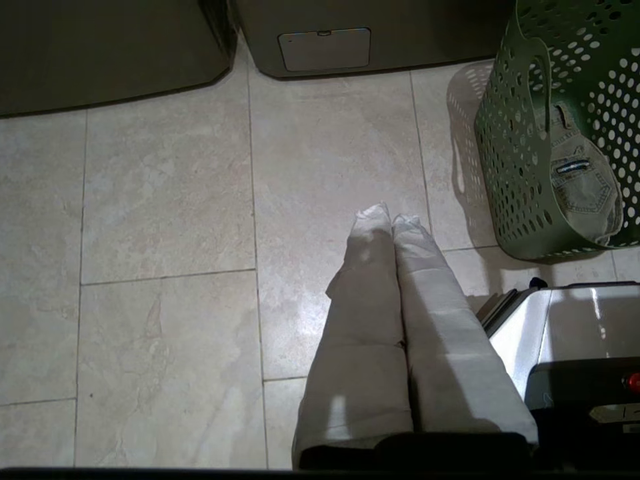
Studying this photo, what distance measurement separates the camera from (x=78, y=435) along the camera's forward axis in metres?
0.779

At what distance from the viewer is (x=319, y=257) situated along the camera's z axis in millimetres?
808

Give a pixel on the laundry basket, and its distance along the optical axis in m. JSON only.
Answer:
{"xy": [617, 133], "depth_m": 0.716}

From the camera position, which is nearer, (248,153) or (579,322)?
(579,322)

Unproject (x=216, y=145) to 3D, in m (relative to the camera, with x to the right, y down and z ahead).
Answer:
(-0.201, -0.186, 0.865)

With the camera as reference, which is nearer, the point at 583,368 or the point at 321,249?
the point at 583,368

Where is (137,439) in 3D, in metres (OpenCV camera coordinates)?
(-0.314, 0.345, 0.768)

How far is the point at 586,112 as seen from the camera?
788 millimetres

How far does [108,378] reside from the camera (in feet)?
2.608

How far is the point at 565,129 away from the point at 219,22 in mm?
658

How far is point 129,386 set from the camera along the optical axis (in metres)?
0.789

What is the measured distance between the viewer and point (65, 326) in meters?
0.822

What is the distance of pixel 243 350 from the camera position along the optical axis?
784 millimetres

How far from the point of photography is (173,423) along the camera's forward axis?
76.8 cm

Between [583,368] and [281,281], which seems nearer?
[583,368]

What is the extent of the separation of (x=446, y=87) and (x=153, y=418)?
82.7 centimetres

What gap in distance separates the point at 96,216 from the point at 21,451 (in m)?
0.430

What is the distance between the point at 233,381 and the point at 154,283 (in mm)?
232
